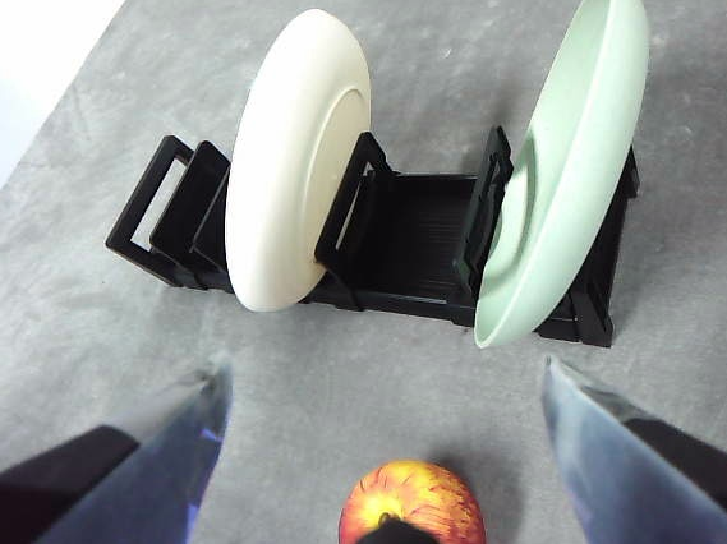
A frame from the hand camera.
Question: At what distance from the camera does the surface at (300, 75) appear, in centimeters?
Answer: 30.7 cm

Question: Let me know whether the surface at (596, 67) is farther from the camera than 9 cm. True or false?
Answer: true

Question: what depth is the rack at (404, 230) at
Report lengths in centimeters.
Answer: 44.6 cm

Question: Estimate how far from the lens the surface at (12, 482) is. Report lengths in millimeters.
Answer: 75 mm

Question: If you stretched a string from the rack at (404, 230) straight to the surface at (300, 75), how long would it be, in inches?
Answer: 6.7 in

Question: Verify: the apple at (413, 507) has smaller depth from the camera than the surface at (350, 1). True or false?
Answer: true

